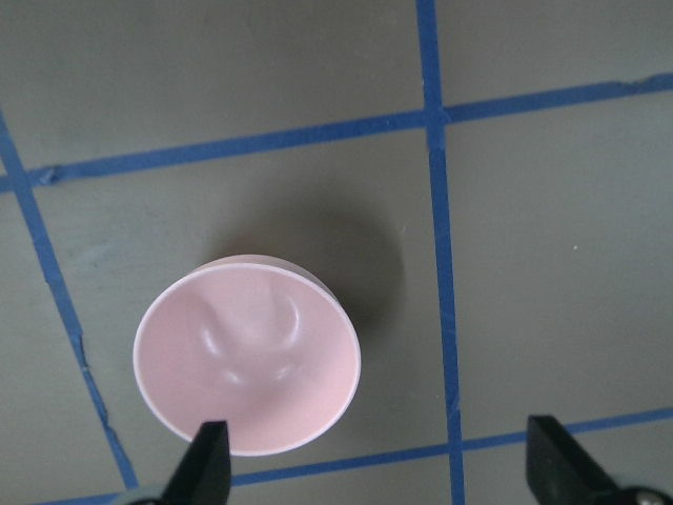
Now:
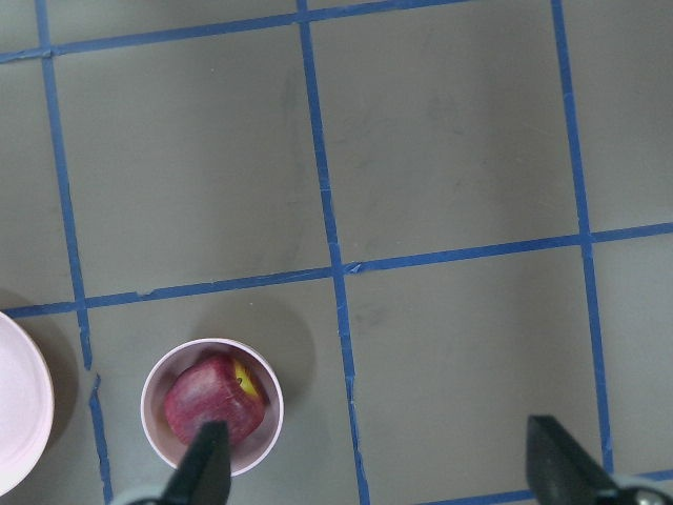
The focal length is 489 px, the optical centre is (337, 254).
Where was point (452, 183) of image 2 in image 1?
[196, 17]
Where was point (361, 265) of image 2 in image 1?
[55, 171]
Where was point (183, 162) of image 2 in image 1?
out of view
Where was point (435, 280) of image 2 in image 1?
[187, 191]
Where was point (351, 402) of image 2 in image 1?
[85, 369]
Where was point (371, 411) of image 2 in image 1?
[118, 380]
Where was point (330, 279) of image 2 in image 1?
[10, 194]
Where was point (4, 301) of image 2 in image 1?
out of view
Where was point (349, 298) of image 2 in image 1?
[49, 224]
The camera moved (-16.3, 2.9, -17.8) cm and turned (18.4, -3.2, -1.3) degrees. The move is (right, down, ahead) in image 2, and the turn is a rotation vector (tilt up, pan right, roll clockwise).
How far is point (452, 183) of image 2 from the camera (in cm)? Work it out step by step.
In image 1: (196, 17)
Lens distortion: small
Without the rotation = (196, 17) rotated by (-18.4, 3.2, 1.3) degrees = (240, 189)
Shift in x = 240 - 452 = -212 px
Pixels from centre = 240 - 337 = -97 px
Depth = (focal length * move right - pixels from centre * move ahead) / shift = (489 * (-16.3) - (-97) * (-17.8)) / (-212) = (-7970.7 - 1726.6) / (-212) = -9697.3 / (-212) = 45.7 cm
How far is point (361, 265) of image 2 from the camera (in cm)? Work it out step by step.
In image 1: (55, 171)
Lens distortion: small
Without the rotation = (55, 171) rotated by (-18.4, 3.2, 1.3) degrees = (92, 324)
Shift in x = 92 - 361 = -269 px
Pixels from centre = 92 - 337 = -245 px
Depth = (focal length * move right - pixels from centre * move ahead) / shift = (489 * (-16.3) - (-245) * (-17.8)) / (-269) = (-7970.7 - 4361) / (-269) = -12331.7 / (-269) = 45.8 cm
